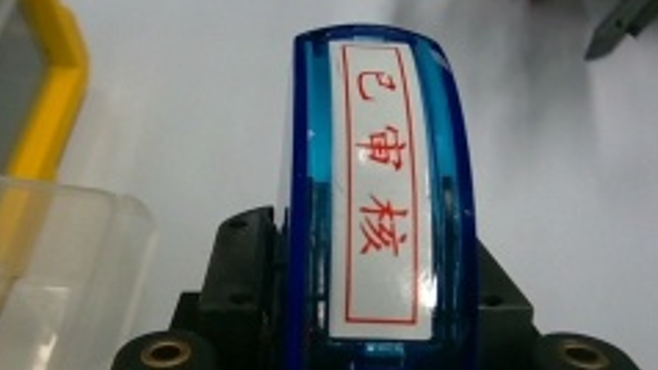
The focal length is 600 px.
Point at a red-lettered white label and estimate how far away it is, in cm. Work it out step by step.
Pixel: (382, 302)
Edge pixels: (335, 190), (429, 190)
Apparent size = 429 - 335 = 94 px
Real size ≈ 1.2 cm
Depth = focal length × real size / apparent size = 600 × 1.2 / 94 = 7.7 cm
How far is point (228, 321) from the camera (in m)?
0.081
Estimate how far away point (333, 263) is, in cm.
7.1
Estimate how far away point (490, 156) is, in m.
0.327
